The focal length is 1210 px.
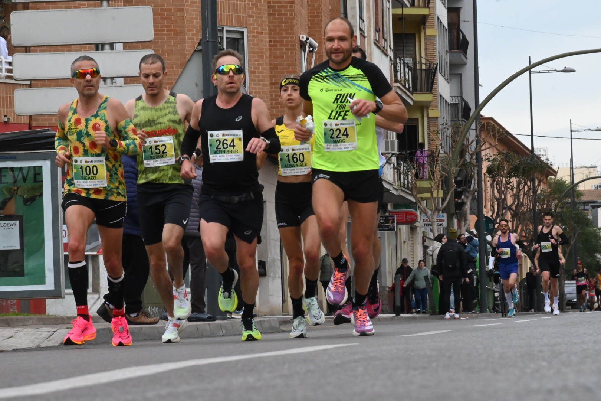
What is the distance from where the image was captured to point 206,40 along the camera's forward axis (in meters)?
15.0

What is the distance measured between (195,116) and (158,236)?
109 centimetres

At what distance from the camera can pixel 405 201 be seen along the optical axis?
48188 mm

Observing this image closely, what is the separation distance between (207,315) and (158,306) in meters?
2.97

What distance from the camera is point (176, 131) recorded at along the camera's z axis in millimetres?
10391

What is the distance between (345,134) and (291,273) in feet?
7.29

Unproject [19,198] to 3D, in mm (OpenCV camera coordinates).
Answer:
(-3471, -30, 14977)

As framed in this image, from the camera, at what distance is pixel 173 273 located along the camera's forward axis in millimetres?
10289

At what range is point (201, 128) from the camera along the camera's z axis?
9.95 m

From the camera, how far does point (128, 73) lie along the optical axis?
1385 cm

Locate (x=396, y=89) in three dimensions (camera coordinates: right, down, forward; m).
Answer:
(3.66, -4.24, 46.31)

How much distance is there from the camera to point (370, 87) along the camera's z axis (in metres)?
9.73

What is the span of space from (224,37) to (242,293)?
1887 cm

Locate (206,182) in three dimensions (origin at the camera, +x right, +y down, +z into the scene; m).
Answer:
(-0.77, -0.15, 9.92)

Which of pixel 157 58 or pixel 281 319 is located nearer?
pixel 157 58

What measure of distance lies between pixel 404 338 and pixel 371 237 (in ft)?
4.12

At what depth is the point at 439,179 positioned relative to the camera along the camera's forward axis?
1802 inches

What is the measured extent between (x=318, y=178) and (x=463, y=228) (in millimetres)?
41347

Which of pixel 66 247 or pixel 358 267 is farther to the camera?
pixel 66 247

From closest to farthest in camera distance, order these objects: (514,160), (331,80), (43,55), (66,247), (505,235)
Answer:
(331,80), (43,55), (66,247), (505,235), (514,160)

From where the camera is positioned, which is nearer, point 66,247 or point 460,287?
point 66,247

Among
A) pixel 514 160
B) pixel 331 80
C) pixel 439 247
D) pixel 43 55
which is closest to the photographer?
pixel 331 80

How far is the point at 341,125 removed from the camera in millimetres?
9672
